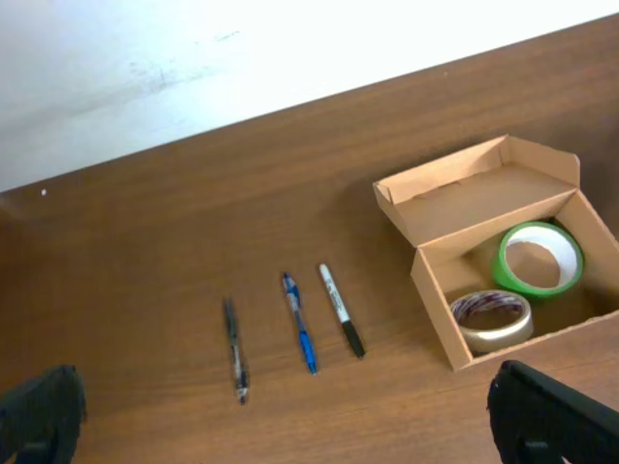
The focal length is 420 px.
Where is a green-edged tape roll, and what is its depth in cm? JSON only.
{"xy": [540, 233], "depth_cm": 52.0}
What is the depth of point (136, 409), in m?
0.572
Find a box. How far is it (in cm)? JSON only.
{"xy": [502, 184], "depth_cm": 53.8}
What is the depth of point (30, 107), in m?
0.620
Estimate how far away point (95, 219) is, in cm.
71.1
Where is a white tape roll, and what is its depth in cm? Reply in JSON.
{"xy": [488, 301], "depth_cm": 51.8}
